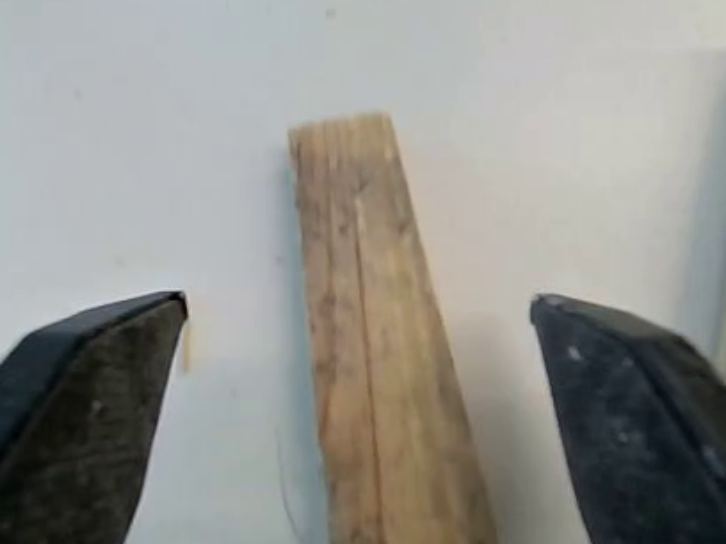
Is the spot at (657, 280) nearer to the camera than the short crossbar @ (381, 395), or the other way round?
the short crossbar @ (381, 395)

Is the spot at (693, 224) located more distant from the camera compared to the spot at (600, 479)? Return a boolean.
true

Taking depth into account, what's the distance between the spot at (363, 470) and the short crossbar @ (381, 395)?
approx. 13 millimeters

Give me the depth of the spot at (479, 276).
approx. 122 millimeters

distance camera the spot at (285, 534)
approx. 101 millimeters

what depth is the spot at (363, 470) at
approx. 93 millimeters

Checking: how far is the spot at (66, 528) from my camera right now?
approx. 63 millimeters

Give the 3D distance separating the spot at (285, 534) and the spot at (600, 479).
approx. 57 millimeters

